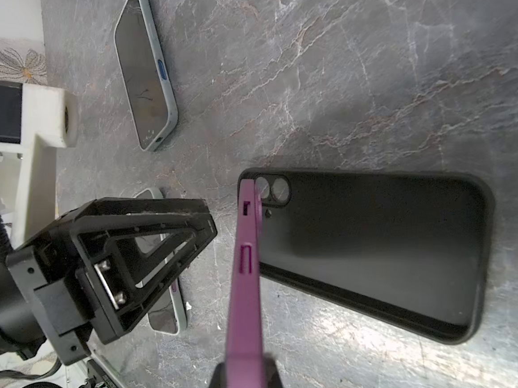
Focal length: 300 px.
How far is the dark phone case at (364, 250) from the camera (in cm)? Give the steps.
Real span: about 7.5 cm
Edges: (363, 313), (367, 173)
Span in pixels = sqrt((367 - 363)^2 + (313 - 173)^2) = 140 px
Depth = focal length * real span / span in pixels = 300 * 7.5 / 140 = 16.1 cm
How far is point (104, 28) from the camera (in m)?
0.412
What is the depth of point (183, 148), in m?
0.295
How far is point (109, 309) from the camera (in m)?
0.172
